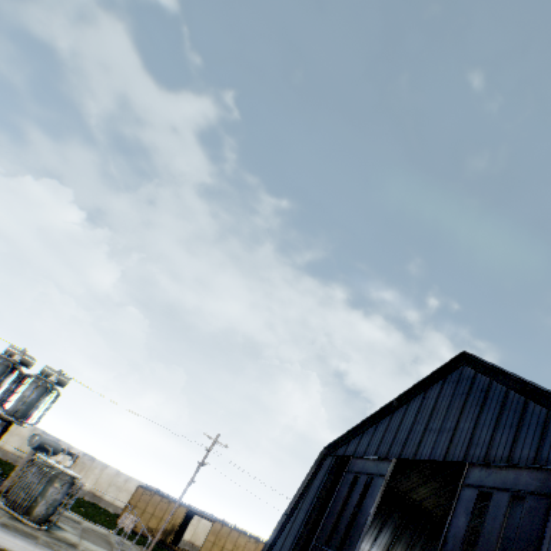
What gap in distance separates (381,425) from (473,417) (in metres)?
7.82

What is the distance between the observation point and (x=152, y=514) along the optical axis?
130 ft

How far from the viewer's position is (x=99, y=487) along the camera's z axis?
4487 cm

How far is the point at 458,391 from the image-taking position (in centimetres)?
2204

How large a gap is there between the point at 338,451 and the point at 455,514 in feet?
43.8

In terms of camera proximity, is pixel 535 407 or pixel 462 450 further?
pixel 462 450

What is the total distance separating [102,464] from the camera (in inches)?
1797

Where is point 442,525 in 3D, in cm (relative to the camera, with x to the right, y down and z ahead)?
(1288, 1929, 3148)

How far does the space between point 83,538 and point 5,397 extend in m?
9.78

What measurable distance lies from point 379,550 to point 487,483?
18735 millimetres

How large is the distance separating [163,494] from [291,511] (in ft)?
56.8

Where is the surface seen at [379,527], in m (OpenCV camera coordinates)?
(7.75, 18.65, 30.81)

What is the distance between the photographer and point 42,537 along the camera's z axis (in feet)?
73.6

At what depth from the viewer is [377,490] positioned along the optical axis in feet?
73.4

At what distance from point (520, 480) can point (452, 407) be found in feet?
21.9

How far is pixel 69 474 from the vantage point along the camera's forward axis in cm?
2464

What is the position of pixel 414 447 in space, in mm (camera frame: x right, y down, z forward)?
(7344, 9085, 22245)

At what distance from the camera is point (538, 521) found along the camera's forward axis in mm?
13248

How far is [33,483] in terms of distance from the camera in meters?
24.1
